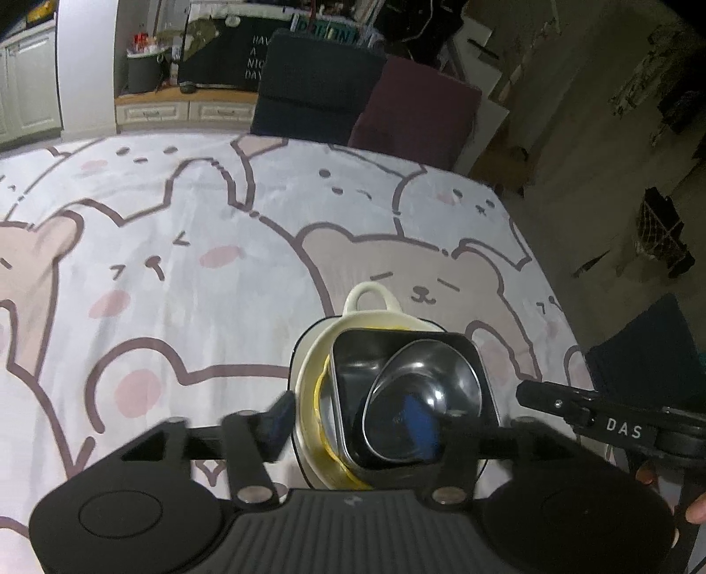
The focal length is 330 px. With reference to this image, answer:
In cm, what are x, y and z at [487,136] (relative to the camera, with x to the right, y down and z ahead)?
(101.7, -139.8, 203.8)

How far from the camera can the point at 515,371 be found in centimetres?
40.3

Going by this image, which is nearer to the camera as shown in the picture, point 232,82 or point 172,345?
point 172,345

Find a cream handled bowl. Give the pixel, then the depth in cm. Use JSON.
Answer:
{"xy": [375, 316], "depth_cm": 29.5}

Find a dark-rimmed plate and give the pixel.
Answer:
(294, 353)

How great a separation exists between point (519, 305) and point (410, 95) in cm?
163.5

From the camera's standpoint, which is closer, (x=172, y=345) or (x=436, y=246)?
(x=172, y=345)

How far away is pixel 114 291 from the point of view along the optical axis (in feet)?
0.93

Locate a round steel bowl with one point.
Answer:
(419, 398)

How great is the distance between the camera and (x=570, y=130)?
1.97 m

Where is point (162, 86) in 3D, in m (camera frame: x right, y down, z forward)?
(-1.182, -1.472, 1.395)

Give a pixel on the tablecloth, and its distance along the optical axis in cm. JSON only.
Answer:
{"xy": [177, 274], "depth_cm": 31.9}

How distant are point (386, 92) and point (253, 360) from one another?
176.3 centimetres

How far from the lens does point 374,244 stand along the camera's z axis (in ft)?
1.43

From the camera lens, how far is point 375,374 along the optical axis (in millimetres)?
229

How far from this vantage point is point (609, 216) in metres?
1.79

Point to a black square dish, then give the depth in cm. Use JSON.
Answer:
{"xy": [353, 353], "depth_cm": 23.0}

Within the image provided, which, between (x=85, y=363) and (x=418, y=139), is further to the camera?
(x=418, y=139)

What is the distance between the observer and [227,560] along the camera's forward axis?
4.1 centimetres

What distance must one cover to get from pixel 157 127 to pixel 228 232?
76.45 inches

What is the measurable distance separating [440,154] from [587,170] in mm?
1273

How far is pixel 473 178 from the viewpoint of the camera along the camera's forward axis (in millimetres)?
2399
